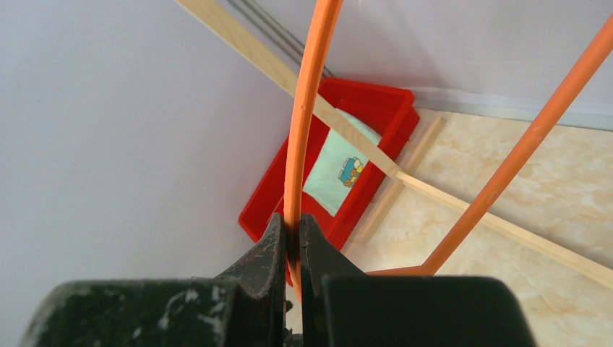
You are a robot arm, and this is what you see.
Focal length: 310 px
In this picture, how far from the camera is the spot at (371, 151)?
a: 10.1 inches b: 20.6 inches
Answer: b
What distance separates the spot at (14, 182) from the camera?
a: 21.0 inches b: 3.5 inches c: 11.5 inches d: 6.3 inches
Answer: a
Straight-line distance, the spot at (273, 197) to the spot at (343, 246)?
a: 10.2 inches b: 14.6 inches
Answer: a
